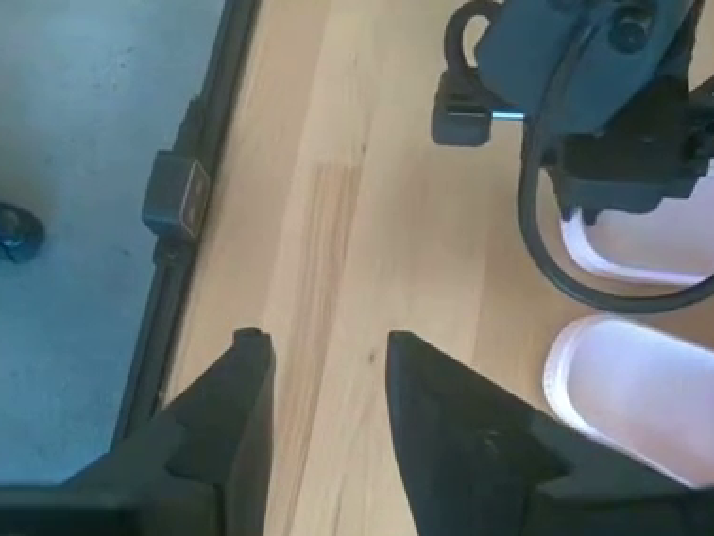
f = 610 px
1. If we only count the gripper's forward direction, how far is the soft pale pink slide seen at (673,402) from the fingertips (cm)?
22.7
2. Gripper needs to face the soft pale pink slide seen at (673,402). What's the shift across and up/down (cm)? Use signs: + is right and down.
23.6, 15.7
